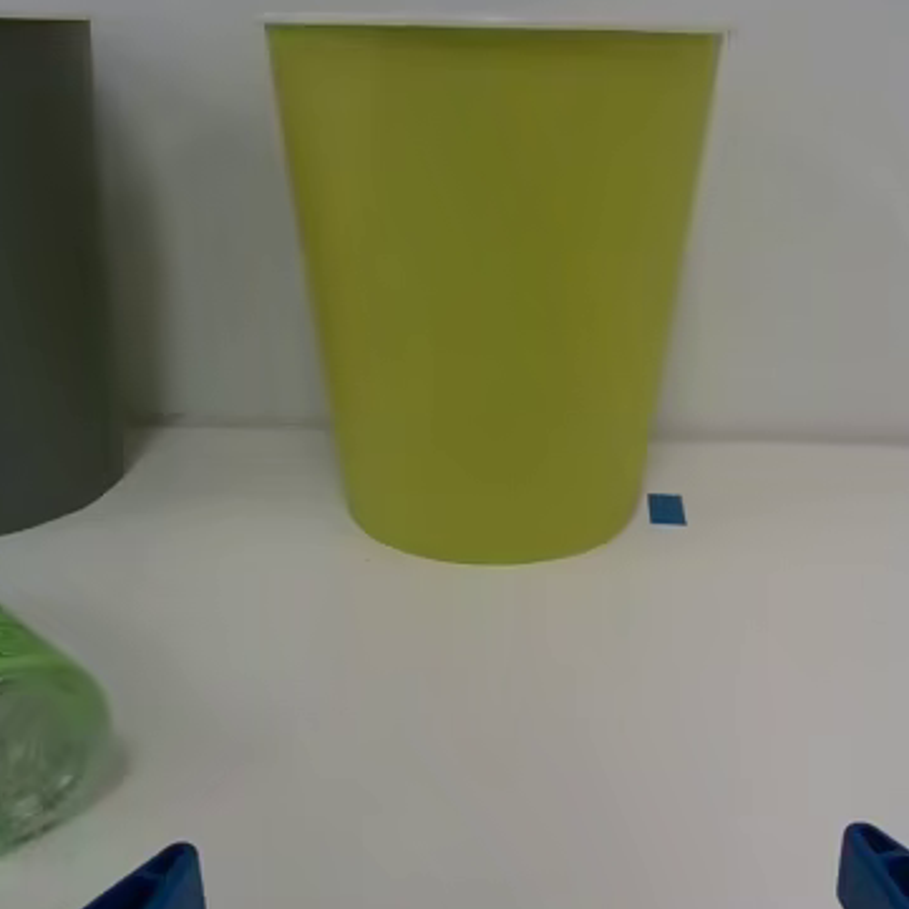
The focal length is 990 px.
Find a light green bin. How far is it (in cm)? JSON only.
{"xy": [494, 285], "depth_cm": 39.9}
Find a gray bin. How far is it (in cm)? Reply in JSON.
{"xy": [11, 270], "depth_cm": 44.7}
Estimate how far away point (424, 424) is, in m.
0.438
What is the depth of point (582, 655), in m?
0.407
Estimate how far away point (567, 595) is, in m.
0.451
